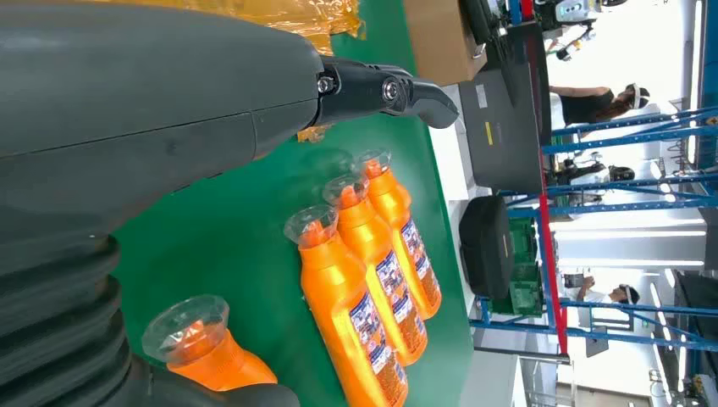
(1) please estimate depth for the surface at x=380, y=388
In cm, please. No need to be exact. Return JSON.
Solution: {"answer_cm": 46}
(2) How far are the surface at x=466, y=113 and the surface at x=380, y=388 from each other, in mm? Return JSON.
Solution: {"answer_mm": 929}
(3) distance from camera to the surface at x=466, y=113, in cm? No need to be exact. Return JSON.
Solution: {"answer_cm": 116}
